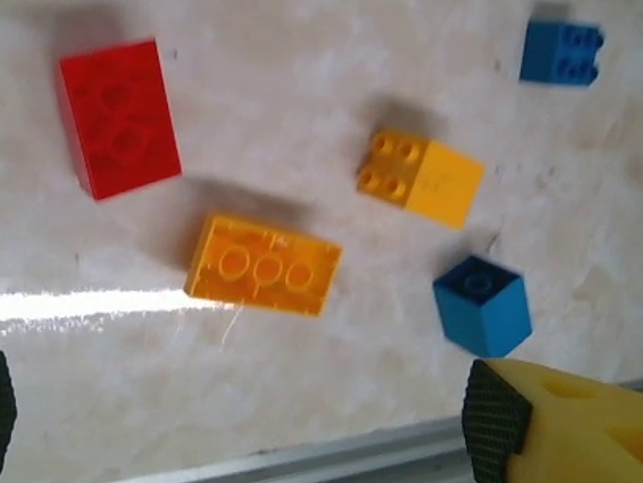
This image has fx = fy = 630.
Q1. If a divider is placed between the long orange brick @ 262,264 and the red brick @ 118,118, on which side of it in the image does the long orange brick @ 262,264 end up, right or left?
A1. right

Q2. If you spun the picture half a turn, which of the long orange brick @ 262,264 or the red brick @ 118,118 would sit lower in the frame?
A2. the red brick

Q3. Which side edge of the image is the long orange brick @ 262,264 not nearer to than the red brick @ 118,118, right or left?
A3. left

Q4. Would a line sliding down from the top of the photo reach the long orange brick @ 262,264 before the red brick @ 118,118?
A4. no

